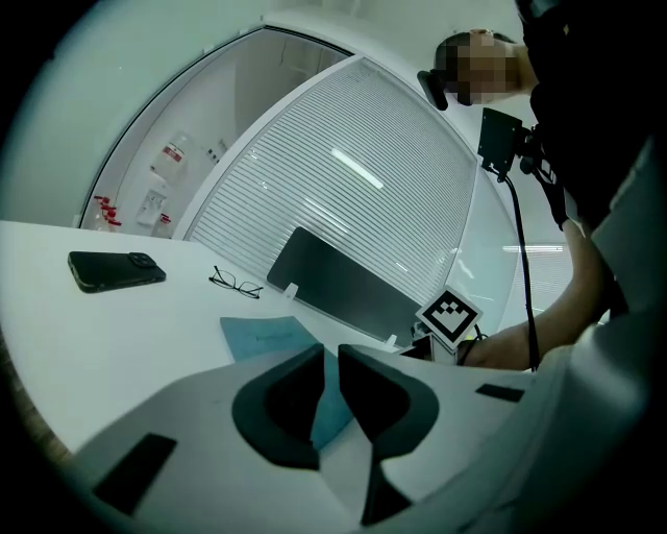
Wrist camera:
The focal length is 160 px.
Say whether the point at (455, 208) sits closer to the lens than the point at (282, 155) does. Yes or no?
No.
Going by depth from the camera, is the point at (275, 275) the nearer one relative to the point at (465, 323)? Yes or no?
No.
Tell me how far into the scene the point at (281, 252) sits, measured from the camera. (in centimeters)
~54.7 centimetres.
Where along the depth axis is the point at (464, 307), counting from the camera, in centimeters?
~15.5 centimetres.
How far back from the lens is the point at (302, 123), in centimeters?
~58.2 centimetres.
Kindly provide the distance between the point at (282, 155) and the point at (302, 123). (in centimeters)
~21.0 centimetres.
